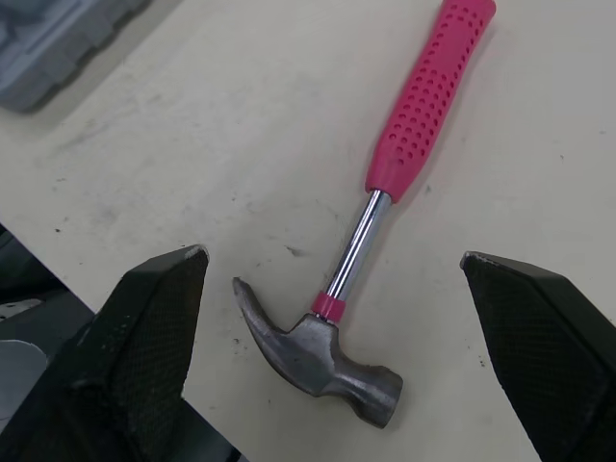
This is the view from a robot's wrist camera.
Guess how far the spot at pixel (16, 179) is from the lens. [centimetres] Roughly is fine.

18cm

Find the depth of the spot at pixel (86, 27). [centimetres] Roughly is fine.

17cm

Kindly provide the distance between the spot at pixel (391, 40) and the spot at pixel (69, 70). [centimetres] Roughly is fine.

15cm

Tell which is farther away: the spot at pixel (69, 70) or the spot at pixel (248, 336).

The spot at pixel (69, 70)

